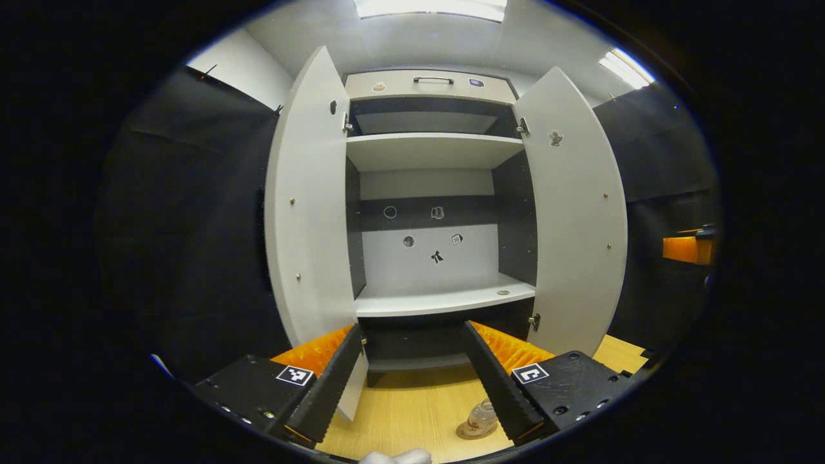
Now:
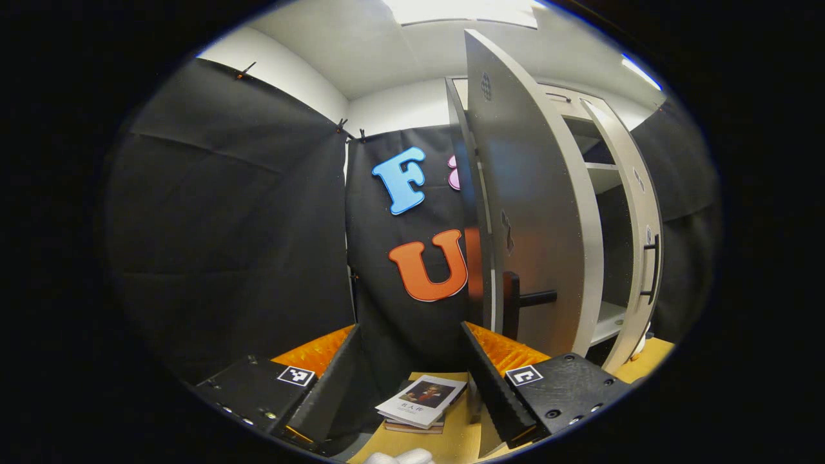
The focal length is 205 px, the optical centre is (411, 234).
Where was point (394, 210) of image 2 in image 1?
hidden
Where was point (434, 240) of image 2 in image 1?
hidden
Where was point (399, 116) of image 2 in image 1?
hidden
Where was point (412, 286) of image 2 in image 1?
hidden
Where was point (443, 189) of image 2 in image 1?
hidden
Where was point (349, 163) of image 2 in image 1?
hidden
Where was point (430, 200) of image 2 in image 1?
hidden
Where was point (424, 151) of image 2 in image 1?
hidden
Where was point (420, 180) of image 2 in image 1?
hidden
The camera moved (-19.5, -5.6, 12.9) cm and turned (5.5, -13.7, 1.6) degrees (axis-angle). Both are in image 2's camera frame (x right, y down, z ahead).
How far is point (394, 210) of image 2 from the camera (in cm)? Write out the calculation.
In image 1: hidden, so can't triangulate
Estimated depth ≈ 93.9 cm
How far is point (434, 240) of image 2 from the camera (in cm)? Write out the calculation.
In image 1: hidden, so can't triangulate
Estimated depth ≈ 89.5 cm
